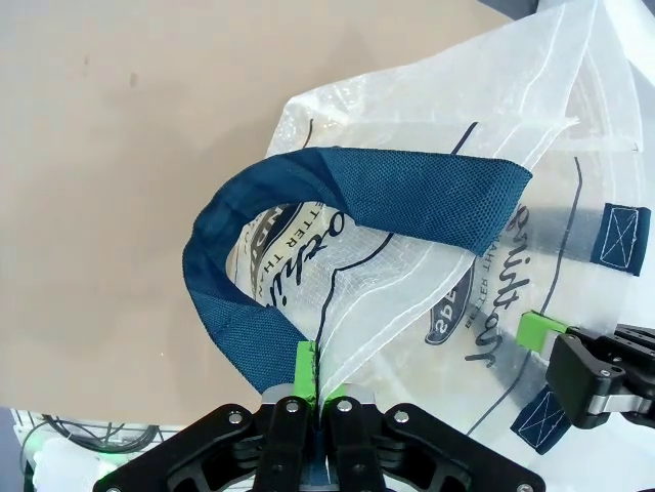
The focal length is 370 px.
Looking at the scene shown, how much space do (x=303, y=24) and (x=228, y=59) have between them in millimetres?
92

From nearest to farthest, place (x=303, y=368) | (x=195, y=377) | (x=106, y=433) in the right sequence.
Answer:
(x=303, y=368), (x=195, y=377), (x=106, y=433)

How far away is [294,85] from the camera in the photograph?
36.3cm

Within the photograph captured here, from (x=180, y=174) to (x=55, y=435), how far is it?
0.535 m

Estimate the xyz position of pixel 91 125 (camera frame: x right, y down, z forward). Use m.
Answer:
(-0.221, -0.124, 0.297)

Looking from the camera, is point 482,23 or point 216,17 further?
point 482,23

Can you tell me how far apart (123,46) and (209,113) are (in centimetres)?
11.6

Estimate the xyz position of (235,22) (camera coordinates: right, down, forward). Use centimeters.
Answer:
(-8.6, -23.7, 32.2)

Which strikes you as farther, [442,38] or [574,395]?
[442,38]

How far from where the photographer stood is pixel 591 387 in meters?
0.120

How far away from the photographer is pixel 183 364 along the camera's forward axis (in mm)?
392

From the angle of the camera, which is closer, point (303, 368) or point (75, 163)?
point (303, 368)

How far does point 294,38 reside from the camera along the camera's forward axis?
1.143ft

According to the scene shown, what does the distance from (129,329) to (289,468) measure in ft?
1.143

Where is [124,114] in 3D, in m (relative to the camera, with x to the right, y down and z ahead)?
(-0.189, -0.135, 0.308)

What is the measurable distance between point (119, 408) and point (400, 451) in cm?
40.5

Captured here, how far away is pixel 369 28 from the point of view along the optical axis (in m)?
0.374

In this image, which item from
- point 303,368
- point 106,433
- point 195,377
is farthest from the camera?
point 106,433

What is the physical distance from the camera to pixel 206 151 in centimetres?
34.8

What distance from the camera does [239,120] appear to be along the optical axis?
353 mm

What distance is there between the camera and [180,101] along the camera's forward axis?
0.326 metres

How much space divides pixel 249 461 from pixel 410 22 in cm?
47.4

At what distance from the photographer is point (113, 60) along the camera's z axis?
288 millimetres
